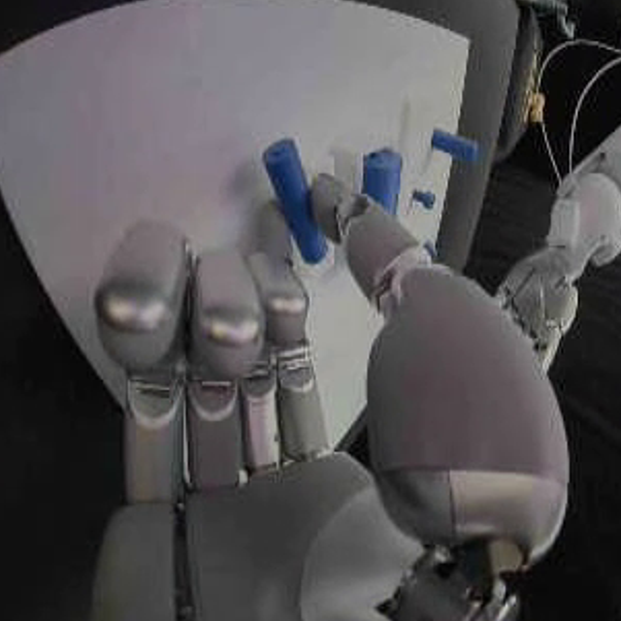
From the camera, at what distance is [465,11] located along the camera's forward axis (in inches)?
7.68

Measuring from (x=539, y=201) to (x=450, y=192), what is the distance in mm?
1983

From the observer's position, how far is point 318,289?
0.188 meters

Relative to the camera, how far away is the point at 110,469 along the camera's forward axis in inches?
4.62

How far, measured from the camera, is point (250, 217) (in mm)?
125

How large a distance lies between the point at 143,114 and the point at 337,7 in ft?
0.333

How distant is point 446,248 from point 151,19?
499mm

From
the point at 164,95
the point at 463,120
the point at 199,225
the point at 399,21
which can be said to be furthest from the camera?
the point at 463,120

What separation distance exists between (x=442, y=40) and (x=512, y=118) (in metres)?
1.305

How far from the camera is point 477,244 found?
4.250 feet

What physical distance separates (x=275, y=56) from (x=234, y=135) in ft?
0.108

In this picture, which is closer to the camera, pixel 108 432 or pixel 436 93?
pixel 108 432

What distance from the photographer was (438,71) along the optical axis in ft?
0.640

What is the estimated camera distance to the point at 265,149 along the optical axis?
4.53 inches

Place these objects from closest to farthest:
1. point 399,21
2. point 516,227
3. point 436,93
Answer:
point 399,21
point 436,93
point 516,227

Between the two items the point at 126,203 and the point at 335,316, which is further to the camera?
the point at 335,316

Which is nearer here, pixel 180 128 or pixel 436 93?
pixel 180 128

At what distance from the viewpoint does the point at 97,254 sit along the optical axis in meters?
0.081

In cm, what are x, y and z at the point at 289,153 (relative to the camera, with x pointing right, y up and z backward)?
(-0.9, 5.1, -10.5)

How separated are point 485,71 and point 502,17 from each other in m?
0.115

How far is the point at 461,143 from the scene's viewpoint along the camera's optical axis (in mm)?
202

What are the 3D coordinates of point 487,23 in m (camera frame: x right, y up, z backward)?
(0.239, 0.314, -0.249)

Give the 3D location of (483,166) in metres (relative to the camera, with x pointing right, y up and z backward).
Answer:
(0.365, 0.244, -0.485)
